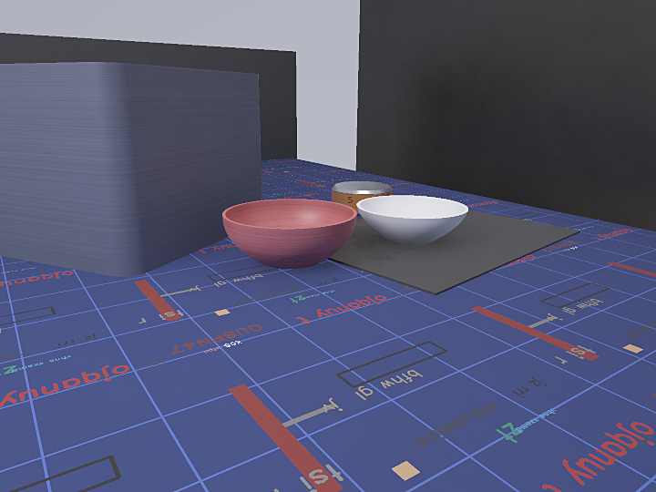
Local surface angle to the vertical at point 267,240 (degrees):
14 degrees
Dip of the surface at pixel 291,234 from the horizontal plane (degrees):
84 degrees
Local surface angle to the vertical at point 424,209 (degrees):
38 degrees
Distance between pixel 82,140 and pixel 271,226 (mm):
197 mm
